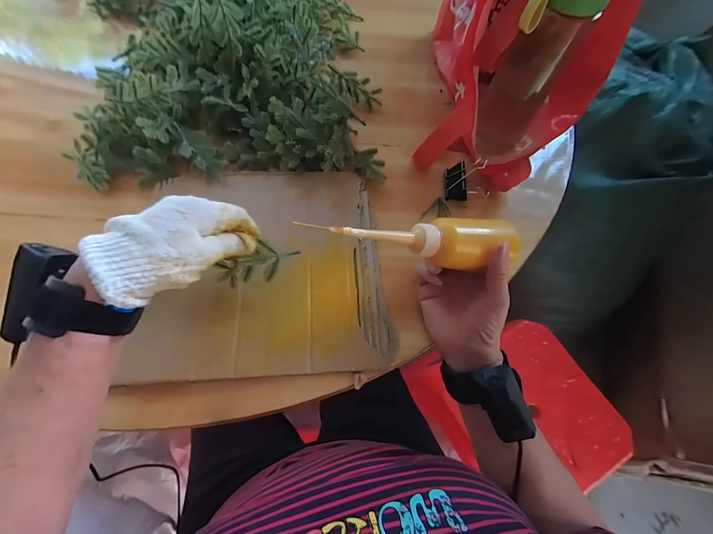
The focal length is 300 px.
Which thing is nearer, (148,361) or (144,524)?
(148,361)

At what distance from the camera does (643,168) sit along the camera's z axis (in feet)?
1.948

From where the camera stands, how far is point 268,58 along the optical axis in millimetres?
395

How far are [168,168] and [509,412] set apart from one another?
474 millimetres

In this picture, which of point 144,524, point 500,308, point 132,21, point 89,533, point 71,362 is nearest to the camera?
point 71,362

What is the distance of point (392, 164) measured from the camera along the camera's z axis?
0.428m

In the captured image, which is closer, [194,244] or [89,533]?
[194,244]

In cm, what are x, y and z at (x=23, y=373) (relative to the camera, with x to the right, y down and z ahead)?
(-20.7, 6.6, 18.8)

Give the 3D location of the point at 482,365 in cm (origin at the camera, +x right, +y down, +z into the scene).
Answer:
(12.1, 9.5, 29.1)

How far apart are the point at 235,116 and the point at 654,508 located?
145.8 cm

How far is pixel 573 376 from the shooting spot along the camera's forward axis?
23.47 inches

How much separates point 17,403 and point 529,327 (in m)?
0.734

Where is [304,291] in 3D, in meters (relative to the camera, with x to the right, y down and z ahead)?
(-0.058, 0.027, 0.336)

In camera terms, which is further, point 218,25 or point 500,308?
point 218,25

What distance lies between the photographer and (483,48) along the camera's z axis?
0.329 metres

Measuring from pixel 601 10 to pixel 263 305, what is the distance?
43.6cm

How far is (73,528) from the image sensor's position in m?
0.314

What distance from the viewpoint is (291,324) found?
12.58 inches

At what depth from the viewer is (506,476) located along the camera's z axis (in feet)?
0.951

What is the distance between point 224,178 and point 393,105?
0.298m

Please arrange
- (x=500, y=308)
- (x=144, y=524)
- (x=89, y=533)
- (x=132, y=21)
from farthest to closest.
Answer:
(x=132, y=21) → (x=144, y=524) → (x=89, y=533) → (x=500, y=308)

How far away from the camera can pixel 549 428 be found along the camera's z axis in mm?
576

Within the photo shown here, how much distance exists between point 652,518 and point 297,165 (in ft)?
4.467
